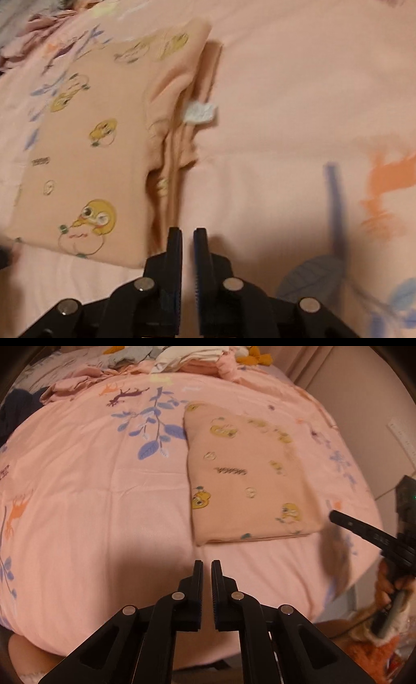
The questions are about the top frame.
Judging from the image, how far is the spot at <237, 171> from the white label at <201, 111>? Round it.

It's about 2 inches.

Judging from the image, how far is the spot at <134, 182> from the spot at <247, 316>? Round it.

It's about 4 inches.

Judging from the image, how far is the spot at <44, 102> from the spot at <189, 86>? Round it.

It's about 10 inches.

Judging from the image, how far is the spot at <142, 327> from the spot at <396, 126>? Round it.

It's about 7 inches.

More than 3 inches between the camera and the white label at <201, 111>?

yes

